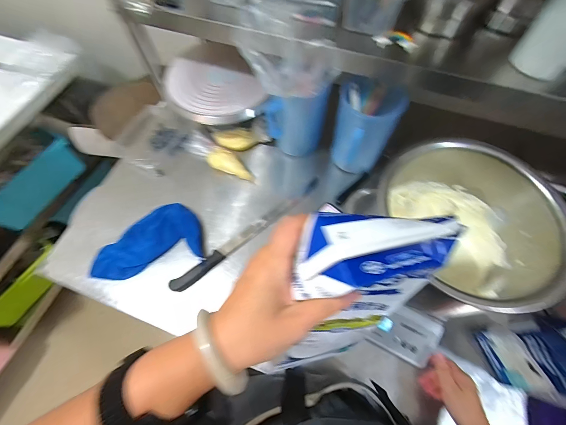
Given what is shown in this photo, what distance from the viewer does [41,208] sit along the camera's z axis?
105.4 cm

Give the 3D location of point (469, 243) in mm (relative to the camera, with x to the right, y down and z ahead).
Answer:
(308, 50, 438)

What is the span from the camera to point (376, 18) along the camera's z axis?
1.497 ft

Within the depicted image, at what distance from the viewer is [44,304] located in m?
1.209

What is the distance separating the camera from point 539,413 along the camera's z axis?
0.461 m

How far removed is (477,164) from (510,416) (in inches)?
18.10

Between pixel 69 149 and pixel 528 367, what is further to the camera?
pixel 69 149

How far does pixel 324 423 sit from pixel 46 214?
1330 mm

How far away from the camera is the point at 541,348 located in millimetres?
417

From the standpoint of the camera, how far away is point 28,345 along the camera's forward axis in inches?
46.60

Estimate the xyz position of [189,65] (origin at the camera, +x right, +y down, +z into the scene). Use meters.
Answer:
(-0.239, -0.376, 0.681)

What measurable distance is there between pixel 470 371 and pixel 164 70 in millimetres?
966

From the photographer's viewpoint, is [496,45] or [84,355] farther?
[84,355]

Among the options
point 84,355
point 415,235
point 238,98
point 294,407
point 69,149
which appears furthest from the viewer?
point 84,355

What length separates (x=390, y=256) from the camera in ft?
0.637

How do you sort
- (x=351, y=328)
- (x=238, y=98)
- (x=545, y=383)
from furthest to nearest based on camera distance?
(x=238, y=98)
(x=545, y=383)
(x=351, y=328)

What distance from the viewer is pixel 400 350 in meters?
0.500

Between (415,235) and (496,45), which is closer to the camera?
(415,235)

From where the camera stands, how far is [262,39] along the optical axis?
19.52 inches

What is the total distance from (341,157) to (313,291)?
524mm

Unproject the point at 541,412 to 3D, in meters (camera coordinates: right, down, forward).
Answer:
(0.446, 0.345, 0.458)

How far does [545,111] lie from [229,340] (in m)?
0.870

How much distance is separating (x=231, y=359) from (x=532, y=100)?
0.914 meters
